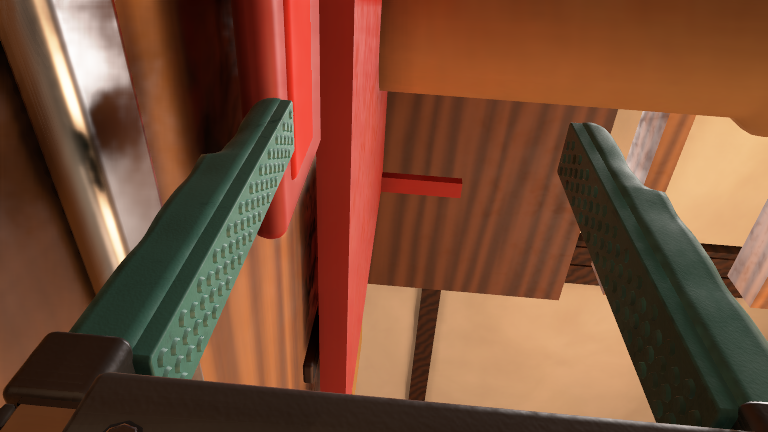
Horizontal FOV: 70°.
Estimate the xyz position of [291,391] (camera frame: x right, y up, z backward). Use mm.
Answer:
(-11, -20, -64)

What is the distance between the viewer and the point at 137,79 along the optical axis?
0.514 feet

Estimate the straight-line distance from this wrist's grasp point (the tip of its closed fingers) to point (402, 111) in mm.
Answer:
957

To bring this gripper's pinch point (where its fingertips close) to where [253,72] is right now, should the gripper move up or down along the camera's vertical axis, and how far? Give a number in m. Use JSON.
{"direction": "up", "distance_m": 0.022}

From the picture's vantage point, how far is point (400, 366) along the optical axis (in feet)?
7.603

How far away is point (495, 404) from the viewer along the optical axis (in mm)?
2411

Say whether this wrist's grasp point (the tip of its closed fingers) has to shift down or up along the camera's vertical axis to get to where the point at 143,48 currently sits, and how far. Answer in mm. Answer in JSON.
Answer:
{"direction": "up", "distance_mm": 24}

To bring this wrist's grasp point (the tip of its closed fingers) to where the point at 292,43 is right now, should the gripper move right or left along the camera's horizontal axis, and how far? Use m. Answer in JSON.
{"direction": "left", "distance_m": 0.045}

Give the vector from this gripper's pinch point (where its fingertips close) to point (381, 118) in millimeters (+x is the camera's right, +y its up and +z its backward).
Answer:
(-17, 117, -628)

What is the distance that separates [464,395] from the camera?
239.2 cm

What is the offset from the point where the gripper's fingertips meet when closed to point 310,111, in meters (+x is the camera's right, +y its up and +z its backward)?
(-0.045, 0.021, -0.069)

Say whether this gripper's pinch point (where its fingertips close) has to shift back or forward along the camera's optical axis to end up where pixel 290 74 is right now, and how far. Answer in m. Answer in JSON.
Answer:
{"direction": "forward", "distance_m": 0.027}

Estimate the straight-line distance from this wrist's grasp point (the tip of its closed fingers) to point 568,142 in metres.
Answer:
0.041

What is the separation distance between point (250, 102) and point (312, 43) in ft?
0.219

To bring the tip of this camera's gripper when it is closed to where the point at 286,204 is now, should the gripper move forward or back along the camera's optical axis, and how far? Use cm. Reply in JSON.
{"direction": "forward", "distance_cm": 4.6}

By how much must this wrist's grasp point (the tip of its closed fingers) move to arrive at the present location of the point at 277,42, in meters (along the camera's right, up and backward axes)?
(-0.047, 0.032, -0.011)

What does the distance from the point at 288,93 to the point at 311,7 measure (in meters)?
0.053

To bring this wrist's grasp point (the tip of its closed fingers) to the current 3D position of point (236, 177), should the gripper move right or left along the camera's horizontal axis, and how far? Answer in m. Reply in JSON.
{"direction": "left", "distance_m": 0.046}

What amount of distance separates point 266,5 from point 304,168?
0.087 metres

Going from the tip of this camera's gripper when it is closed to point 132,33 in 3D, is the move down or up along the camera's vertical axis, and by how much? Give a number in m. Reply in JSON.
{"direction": "up", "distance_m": 0.026}
